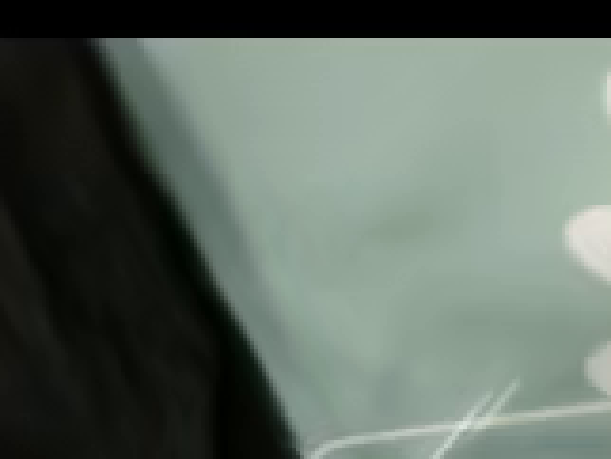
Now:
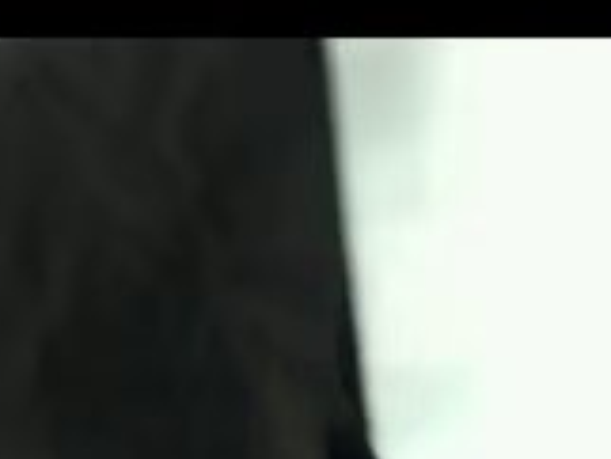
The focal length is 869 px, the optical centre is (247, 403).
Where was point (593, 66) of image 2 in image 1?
out of view
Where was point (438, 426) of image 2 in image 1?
out of view
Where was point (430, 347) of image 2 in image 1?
out of view
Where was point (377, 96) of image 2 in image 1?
out of view
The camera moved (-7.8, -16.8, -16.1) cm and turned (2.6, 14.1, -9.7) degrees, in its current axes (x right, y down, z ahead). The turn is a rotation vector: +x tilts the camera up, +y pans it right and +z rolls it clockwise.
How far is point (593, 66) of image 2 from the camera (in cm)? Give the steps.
In image 1: out of view, so can't triangulate
Depth by eye ≈ 19.1 cm
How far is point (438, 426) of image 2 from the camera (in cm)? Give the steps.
In image 1: out of view, so can't triangulate
Depth by eye ≈ 24.8 cm
